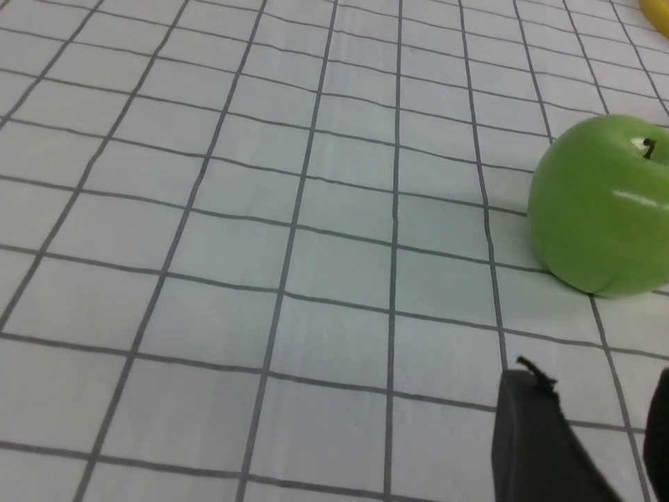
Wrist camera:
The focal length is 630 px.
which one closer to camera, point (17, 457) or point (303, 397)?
Point (17, 457).
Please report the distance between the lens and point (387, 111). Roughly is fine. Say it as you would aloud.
Thirty-nine centimetres.
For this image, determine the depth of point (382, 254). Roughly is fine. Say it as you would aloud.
Twenty-nine centimetres.
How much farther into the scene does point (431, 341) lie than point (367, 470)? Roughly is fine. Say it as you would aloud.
Five centimetres.
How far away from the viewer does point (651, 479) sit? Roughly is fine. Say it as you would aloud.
Eleven centimetres.
